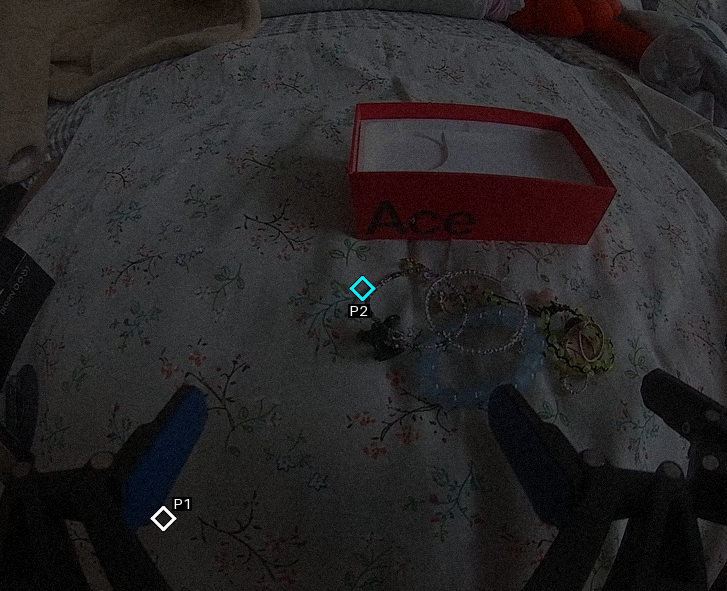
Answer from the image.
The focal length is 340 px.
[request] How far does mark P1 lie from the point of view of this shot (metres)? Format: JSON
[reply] {"result_m": 0.124}
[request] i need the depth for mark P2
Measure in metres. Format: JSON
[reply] {"result_m": 0.207}
